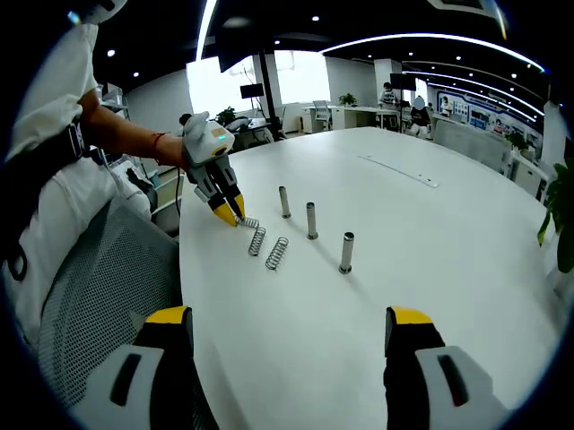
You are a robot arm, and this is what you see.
Query: Is the point at <248, 272> further away from the camera than the point at <301, 61>?
Result: No
Query: How far off is the point at <400, 305> from whoever took this picture?
Result: Roughly 17.5 centimetres
Query: Looking at this photo, what's the depth of the point at <152, 100>?
Result: Roughly 279.4 centimetres
Query: Is the point at <164, 162> nearer the camera than the point at <397, 94>, or is it the reverse?
Result: The point at <164, 162>
Query: Camera distance of the point at <357, 215>?
Result: Roughly 32.2 centimetres
Query: how far is it the point at <357, 215> to the point at <248, 272>
Result: Roughly 20.7 centimetres
